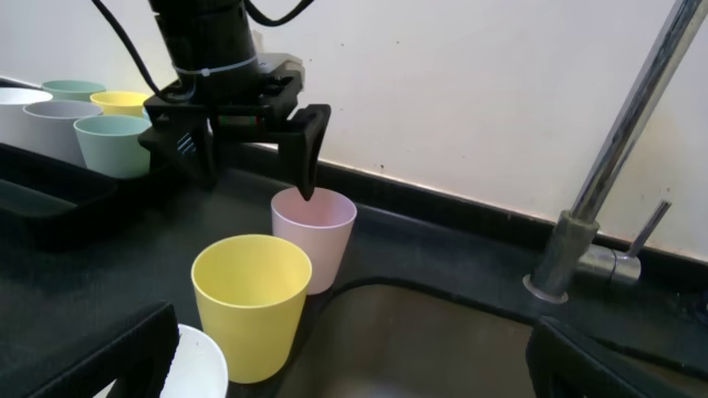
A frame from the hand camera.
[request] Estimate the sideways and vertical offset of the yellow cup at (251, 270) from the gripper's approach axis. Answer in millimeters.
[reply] left: 81; down: 106
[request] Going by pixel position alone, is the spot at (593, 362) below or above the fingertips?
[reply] below
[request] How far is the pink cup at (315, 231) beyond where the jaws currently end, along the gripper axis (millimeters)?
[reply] 182
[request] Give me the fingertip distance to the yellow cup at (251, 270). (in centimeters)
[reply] 20.0
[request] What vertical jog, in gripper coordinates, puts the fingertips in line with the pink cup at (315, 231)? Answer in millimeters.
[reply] down: 92
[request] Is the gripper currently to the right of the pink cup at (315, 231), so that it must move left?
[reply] yes
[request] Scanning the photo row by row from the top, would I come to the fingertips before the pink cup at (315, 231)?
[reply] no
